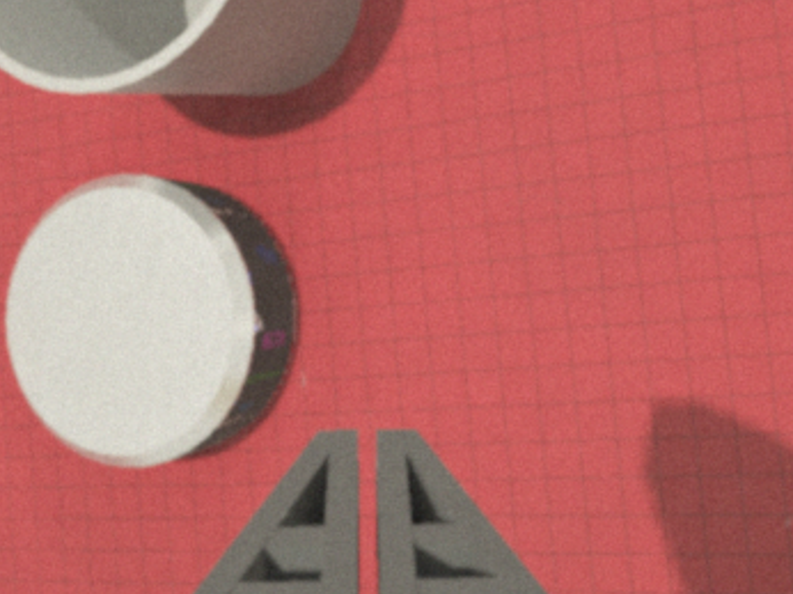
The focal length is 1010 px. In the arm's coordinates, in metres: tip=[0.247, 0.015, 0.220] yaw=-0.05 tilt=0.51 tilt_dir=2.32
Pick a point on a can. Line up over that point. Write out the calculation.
Can: at (150, 319)
Spot straight below the gripper: (593, 358)
Error right in the image ≈ -0.119 m
Error up in the image ≈ 0.011 m
Image right, in the arm's axes = (cos(yaw), sin(yaw)) = (cos(-0.05), sin(-0.05)) = (0.999, -0.050)
Image up, in the arm's axes = (-sin(yaw), cos(yaw)) = (0.050, 0.999)
Move = error right × image right + error up × image up = -0.119 × (0.999, -0.050) + 0.011 × (0.050, 0.999) = (-0.118, 0.017) m
Goal = tip + move = (0.247, 0.015) + (-0.118, 0.017) = (0.129, 0.032) m
Distance to move = √((-0.118)² + 0.017²) = 0.119 m
Lined up to begin with (within 0.02 m)? 0.119 ≥ 0.02, so no
